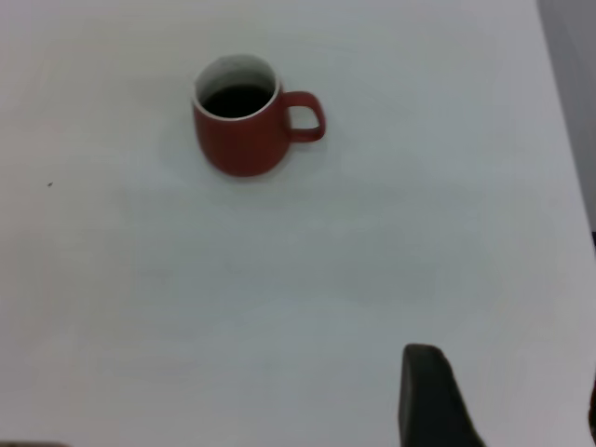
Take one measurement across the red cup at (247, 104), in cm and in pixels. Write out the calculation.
Physical size ≈ 11.0 cm
Opposite edges: (220, 59), (280, 159)
Size in pixels = √((280 - 220)² + (159 - 59)²) = 117 px
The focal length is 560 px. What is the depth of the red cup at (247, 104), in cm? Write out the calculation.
Distance from the camera = focal length · physical size / size in pixels = 560 · 11.0 / 117 = 52.6 cm
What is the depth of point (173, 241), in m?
0.53
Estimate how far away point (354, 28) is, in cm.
65.8
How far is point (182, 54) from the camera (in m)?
0.64
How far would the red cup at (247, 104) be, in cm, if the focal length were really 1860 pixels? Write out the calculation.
Distance from the camera = focal length · physical size / size in pixels = 1860 · 11.0 / 117 = 174.9 cm
